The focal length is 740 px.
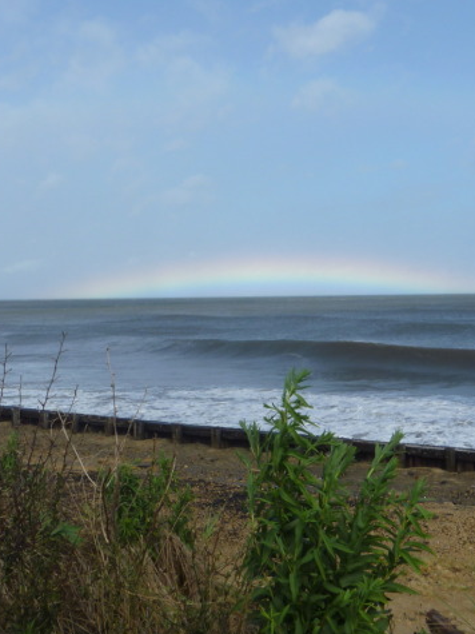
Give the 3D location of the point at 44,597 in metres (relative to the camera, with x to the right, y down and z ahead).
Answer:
(-0.89, 1.29, 3.54)

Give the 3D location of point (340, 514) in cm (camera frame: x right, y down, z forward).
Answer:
(50, 94, 357)

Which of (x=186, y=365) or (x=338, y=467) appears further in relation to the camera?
(x=186, y=365)

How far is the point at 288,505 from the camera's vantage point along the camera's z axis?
350 centimetres

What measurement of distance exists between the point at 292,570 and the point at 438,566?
3890 millimetres

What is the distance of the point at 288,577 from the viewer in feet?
11.5

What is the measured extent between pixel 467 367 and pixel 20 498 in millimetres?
32751

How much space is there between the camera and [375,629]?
3455 millimetres

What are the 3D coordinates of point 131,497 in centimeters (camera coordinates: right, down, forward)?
(-74, 126, 531)

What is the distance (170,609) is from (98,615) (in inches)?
14.2

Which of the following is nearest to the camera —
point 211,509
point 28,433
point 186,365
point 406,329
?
point 211,509

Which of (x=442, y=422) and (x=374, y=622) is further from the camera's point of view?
(x=442, y=422)

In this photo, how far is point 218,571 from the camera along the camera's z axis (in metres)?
4.06

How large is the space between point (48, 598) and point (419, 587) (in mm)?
3696

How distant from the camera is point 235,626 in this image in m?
3.80

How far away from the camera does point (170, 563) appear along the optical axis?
4282 mm

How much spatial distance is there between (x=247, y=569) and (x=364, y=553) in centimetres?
58

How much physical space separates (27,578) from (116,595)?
446 mm

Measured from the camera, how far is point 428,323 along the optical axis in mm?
73195

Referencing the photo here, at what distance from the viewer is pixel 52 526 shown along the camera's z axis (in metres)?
3.79

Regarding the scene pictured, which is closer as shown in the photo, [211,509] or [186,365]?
[211,509]

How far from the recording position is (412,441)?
48.6 feet

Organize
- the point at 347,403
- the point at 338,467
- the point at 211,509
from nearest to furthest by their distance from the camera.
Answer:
the point at 338,467, the point at 211,509, the point at 347,403
